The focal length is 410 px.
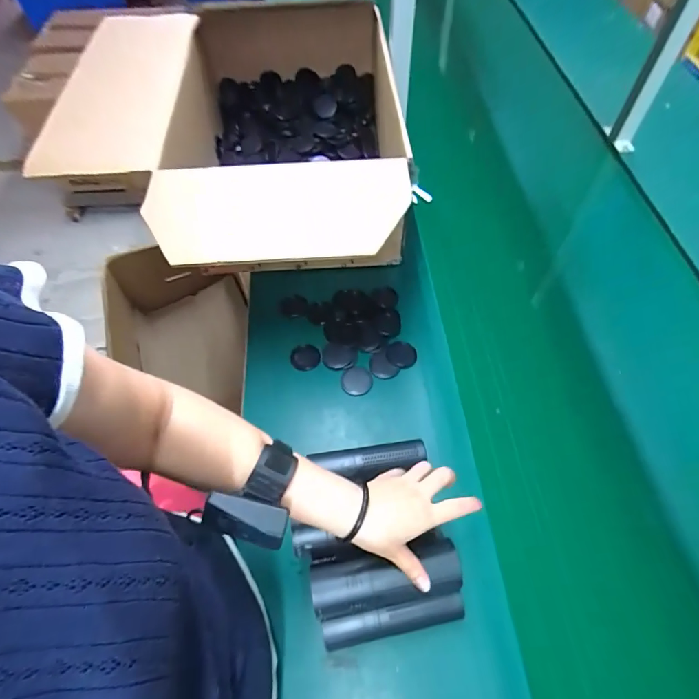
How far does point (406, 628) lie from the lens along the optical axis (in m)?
0.439

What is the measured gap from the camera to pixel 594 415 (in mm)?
746

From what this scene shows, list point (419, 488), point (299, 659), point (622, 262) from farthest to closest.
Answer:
1. point (622, 262)
2. point (299, 659)
3. point (419, 488)

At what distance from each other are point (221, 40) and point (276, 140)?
9.56 inches

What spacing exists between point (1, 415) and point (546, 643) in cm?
66.5

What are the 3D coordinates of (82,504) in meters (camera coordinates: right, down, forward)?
(-0.124, 0.073, 0.187)

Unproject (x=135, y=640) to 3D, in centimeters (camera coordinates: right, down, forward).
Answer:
(-9.7, 13.3, 17.7)

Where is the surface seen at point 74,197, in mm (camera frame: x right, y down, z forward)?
(-1306, -709, 2042)

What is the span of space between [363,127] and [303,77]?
0.216m

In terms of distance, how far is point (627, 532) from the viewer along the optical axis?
581mm

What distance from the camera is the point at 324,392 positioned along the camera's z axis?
0.668m

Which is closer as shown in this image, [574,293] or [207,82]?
[207,82]

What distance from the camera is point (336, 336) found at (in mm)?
721

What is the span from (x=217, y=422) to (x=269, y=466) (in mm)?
63

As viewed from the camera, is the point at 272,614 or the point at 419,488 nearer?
the point at 419,488

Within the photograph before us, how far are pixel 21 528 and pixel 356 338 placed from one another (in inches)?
22.66

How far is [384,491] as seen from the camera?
1.357ft

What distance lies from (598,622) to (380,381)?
1.506ft

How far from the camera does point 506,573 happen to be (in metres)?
0.607

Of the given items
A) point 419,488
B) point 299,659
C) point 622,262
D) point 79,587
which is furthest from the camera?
point 622,262

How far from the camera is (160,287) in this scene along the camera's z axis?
57.40 inches

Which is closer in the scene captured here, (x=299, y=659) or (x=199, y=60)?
(x=299, y=659)

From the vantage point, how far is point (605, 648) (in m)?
0.507
